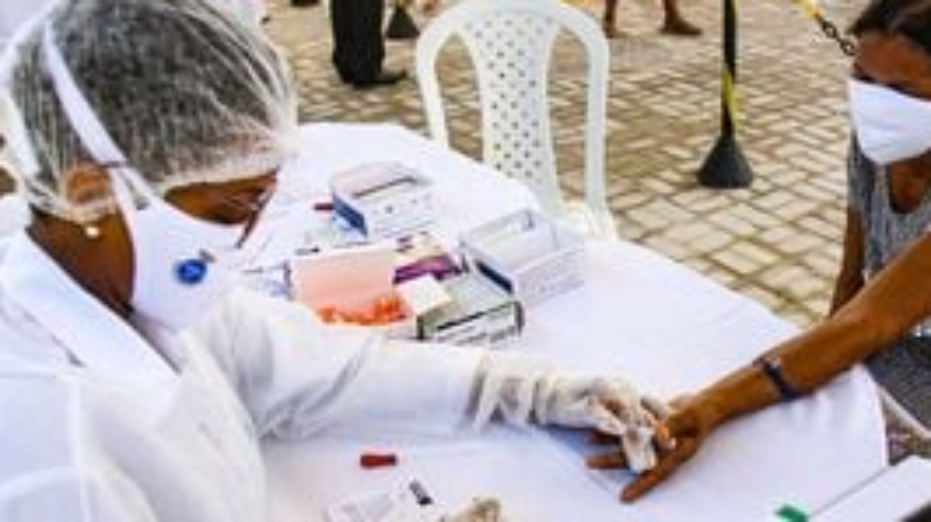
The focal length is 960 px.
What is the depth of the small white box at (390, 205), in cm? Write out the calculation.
Edges: (330, 200), (436, 200)
Real size ≈ 25.8 cm
Apparent size = 436 - 330 = 106 px
Distance = focal length · real size / apparent size = 960 · 25.8 / 106 = 233.7 cm
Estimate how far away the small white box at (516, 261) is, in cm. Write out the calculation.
Edges: (465, 255), (584, 255)
Real size ≈ 26.0 cm
Apparent size = 584 - 465 = 119 px
Distance = focal length · real size / apparent size = 960 · 26.0 / 119 = 209.7 cm
